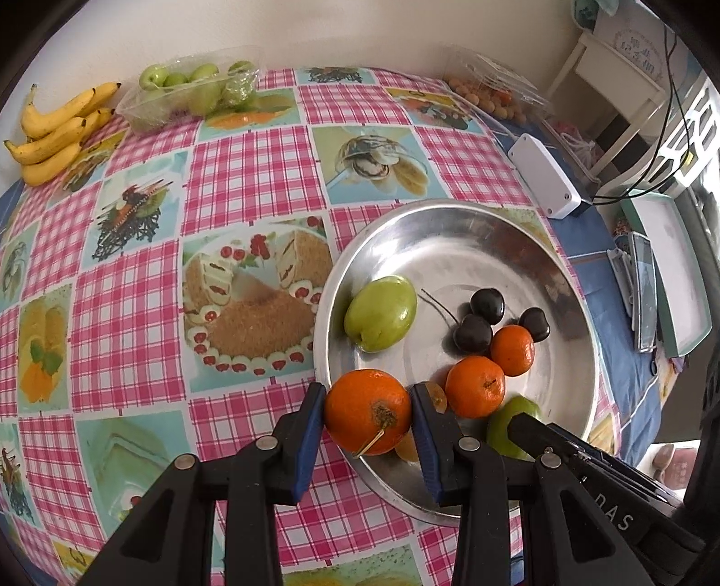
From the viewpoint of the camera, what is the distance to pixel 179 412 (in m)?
0.14

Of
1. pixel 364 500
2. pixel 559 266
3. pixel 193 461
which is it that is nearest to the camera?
pixel 193 461

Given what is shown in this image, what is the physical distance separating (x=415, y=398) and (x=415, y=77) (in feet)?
1.56

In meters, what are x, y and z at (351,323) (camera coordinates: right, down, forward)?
(-0.005, 0.017, 0.157)

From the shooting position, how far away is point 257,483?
0.06m

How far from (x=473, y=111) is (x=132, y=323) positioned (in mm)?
504

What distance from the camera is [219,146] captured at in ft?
0.76

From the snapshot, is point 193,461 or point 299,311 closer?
point 193,461

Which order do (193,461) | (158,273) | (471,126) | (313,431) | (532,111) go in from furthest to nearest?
(532,111), (471,126), (158,273), (313,431), (193,461)

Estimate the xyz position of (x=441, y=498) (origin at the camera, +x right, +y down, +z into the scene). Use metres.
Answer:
(0.023, 0.056, 0.059)

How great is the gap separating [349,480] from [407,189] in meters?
0.24

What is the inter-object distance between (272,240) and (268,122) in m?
0.16

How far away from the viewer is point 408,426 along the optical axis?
10.1 cm

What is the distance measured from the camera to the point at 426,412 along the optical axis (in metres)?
0.09

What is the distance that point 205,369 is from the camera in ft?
0.51

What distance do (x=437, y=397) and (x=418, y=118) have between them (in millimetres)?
320

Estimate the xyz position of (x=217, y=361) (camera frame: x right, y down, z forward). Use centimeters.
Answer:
(-9.2, 4.3, 15.9)

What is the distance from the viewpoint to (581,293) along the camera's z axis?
0.793 feet

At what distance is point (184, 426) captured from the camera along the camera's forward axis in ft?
0.46

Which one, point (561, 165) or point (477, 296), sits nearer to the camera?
point (477, 296)

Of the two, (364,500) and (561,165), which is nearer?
(364,500)

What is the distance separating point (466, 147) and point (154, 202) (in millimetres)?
346

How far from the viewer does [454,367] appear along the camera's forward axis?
164 mm
